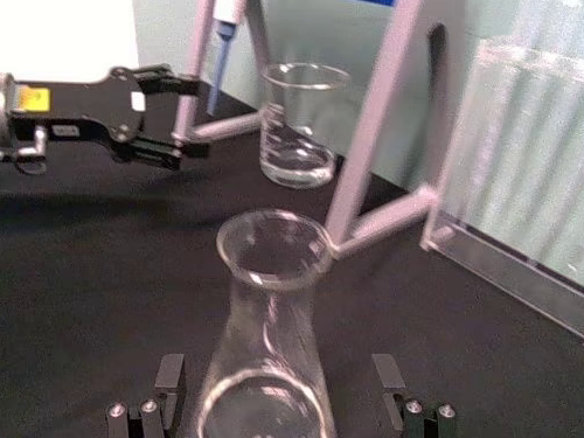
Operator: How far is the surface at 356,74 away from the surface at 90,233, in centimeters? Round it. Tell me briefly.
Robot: From the surface at 356,74 to the surface at 90,233 it is 35cm.
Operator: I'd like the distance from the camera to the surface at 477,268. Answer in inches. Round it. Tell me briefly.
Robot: The z-distance from the camera to the surface at 477,268 is 16in.
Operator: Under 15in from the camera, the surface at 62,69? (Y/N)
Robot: N
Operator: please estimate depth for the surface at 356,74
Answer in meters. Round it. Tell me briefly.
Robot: The surface at 356,74 has a depth from the camera of 0.55m.
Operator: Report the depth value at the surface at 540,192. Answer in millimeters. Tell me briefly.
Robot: Seen from the camera, the surface at 540,192 lies at a depth of 420mm.
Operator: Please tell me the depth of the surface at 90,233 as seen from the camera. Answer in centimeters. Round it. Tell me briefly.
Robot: The camera is separated from the surface at 90,233 by 42cm.
